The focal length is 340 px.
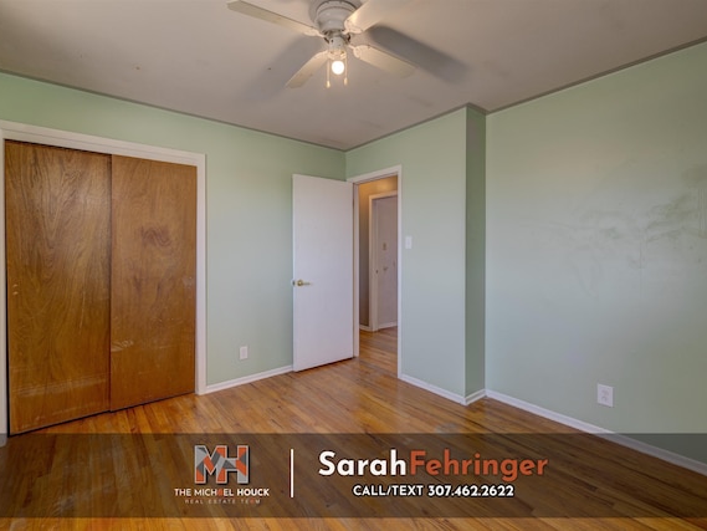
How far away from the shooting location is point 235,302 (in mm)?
3158

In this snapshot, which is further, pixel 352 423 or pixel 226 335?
pixel 226 335

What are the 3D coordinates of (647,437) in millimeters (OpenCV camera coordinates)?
(1786, 1039, 2049)

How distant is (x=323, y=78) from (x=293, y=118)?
732 millimetres

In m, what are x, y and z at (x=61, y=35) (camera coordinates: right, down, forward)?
(-1.52, -1.20, 1.83)

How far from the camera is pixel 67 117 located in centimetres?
240

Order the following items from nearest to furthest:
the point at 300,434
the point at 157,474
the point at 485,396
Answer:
the point at 157,474 → the point at 300,434 → the point at 485,396

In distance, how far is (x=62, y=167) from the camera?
94.7 inches

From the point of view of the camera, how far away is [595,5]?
1568 millimetres

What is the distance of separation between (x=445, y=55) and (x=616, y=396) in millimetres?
2364

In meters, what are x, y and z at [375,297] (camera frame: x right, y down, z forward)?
(0.35, 0.50, 5.36)

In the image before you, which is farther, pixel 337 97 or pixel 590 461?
pixel 337 97

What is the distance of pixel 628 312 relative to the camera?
2117 millimetres

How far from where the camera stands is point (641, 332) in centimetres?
206

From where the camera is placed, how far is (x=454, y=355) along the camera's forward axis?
2.81 m

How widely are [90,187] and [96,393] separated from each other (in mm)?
1502

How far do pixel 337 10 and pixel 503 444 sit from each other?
8.41 feet

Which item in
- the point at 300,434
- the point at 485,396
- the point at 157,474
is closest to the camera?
the point at 157,474

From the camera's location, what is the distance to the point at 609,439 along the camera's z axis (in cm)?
219

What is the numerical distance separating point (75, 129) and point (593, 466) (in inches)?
154

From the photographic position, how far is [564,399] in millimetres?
2419

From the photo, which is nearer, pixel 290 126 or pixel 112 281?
pixel 112 281

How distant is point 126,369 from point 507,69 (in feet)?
11.2
